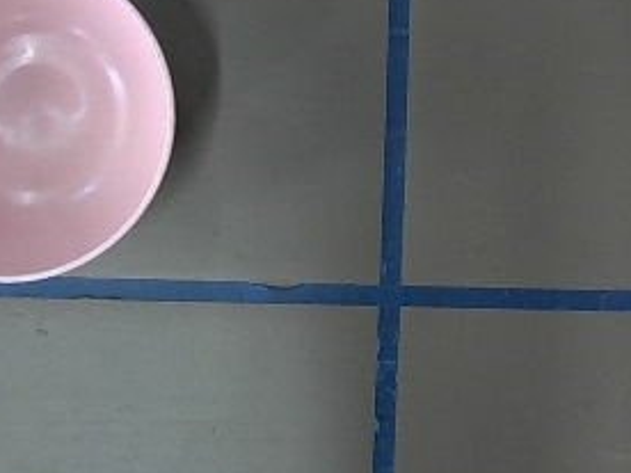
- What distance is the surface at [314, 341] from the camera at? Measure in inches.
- 19.5 inches.
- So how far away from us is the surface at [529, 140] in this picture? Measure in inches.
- 19.0 inches.
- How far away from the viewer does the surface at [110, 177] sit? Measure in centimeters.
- 46.8 centimeters.
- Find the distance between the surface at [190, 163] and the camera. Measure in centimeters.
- 48.3 centimeters.
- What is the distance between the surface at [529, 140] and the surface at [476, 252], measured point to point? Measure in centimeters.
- 5.7 centimeters.
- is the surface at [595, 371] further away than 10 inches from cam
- Yes.
